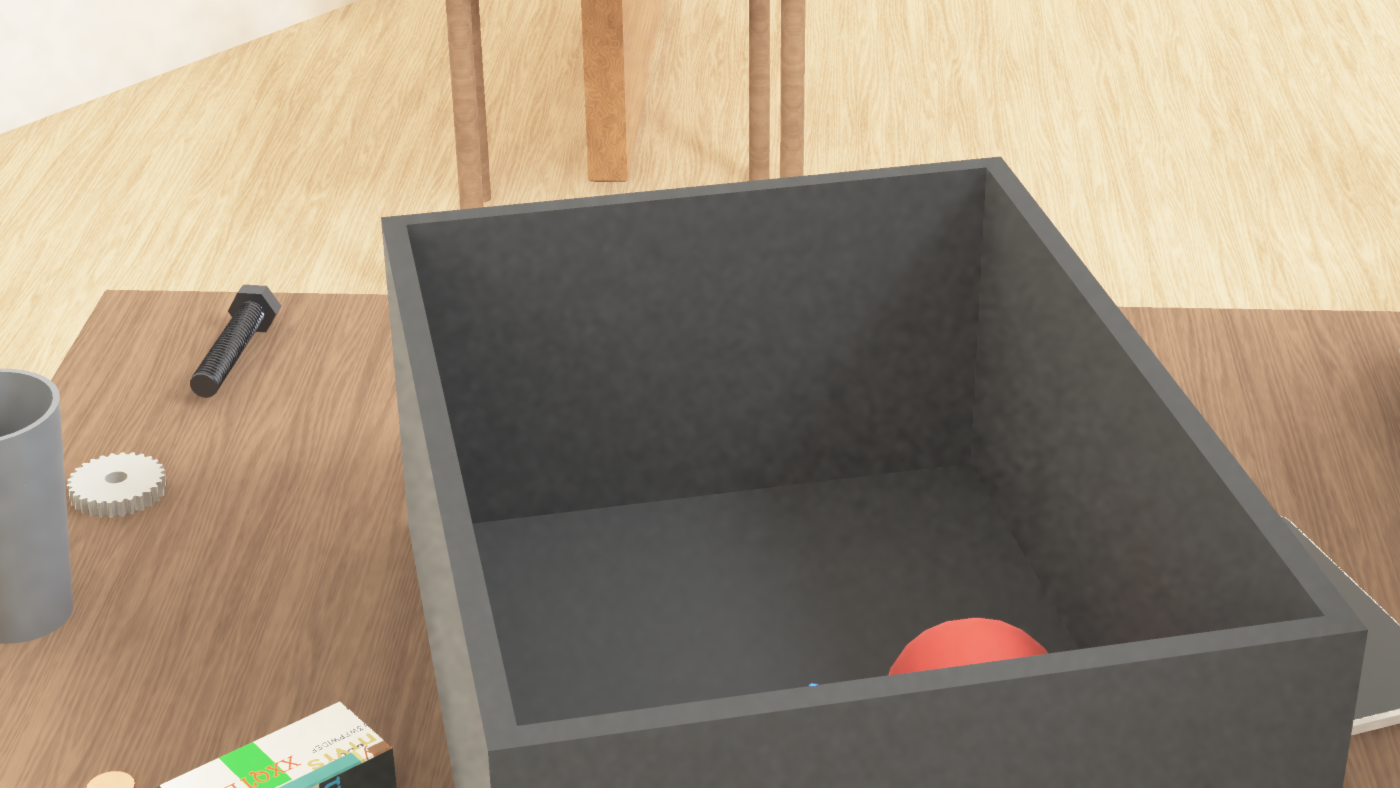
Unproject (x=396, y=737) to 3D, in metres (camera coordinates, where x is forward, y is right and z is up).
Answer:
(1.017, -0.133, -0.150)

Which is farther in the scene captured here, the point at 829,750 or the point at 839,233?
the point at 839,233

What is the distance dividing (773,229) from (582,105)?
236.1 centimetres

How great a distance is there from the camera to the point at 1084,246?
3015 millimetres

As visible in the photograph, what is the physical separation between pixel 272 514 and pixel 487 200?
6.586ft

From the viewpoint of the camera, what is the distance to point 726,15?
12.302 feet

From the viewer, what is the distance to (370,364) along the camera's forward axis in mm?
1306

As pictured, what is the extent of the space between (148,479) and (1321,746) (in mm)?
628

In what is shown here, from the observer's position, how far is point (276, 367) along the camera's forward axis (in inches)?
51.37

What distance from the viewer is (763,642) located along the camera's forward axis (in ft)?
3.508

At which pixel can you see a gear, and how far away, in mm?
(117,485), 1183 mm

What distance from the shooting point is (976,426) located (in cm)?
118.4

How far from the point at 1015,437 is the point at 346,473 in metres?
0.346

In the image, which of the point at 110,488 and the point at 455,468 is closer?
the point at 455,468

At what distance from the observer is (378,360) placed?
4.299ft

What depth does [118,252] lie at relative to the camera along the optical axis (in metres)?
3.034

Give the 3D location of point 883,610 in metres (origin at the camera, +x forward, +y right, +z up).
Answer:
(1.090, 0.086, -0.101)

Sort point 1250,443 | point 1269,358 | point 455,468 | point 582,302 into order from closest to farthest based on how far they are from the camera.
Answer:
1. point 455,468
2. point 582,302
3. point 1250,443
4. point 1269,358
